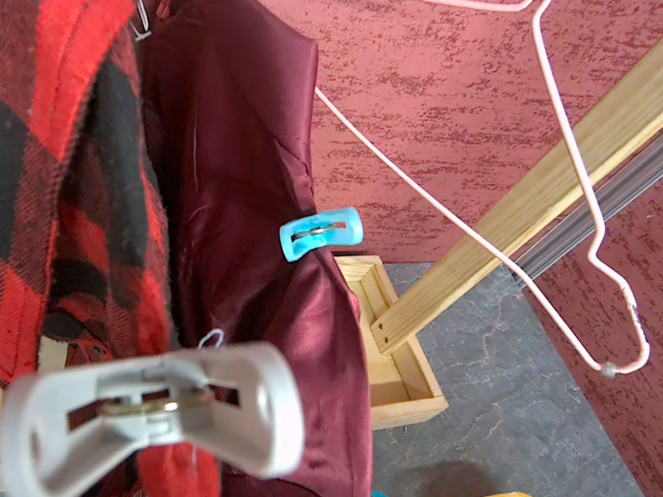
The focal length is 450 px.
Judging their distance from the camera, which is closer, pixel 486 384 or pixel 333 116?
pixel 333 116

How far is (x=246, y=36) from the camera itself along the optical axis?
19.2 centimetres

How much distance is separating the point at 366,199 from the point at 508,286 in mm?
387

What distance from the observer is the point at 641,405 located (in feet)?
2.755

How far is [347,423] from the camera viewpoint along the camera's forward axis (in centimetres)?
19.1

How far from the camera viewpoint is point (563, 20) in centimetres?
57.0

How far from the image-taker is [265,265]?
0.638 ft

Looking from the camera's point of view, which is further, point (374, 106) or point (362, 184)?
point (362, 184)

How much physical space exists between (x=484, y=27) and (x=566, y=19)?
0.091 meters

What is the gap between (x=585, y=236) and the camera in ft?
3.015

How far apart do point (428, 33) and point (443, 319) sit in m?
0.449

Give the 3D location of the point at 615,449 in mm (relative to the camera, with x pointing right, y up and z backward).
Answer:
(406, -287, -810)

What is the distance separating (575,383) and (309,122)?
0.817 metres

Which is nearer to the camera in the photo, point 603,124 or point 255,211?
point 255,211

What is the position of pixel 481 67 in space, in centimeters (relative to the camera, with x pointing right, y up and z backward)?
(15.2, 18.5, -57.7)

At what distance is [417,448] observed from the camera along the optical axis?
2.166ft

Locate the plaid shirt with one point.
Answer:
[36, 157]

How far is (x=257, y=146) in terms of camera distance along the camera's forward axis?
19.3 cm
